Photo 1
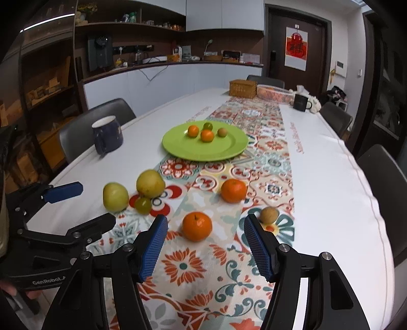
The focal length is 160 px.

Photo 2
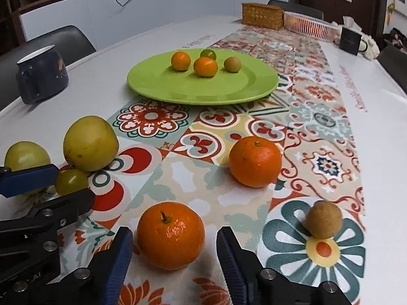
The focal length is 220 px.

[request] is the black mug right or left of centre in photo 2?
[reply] left
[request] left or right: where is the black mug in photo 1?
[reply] left
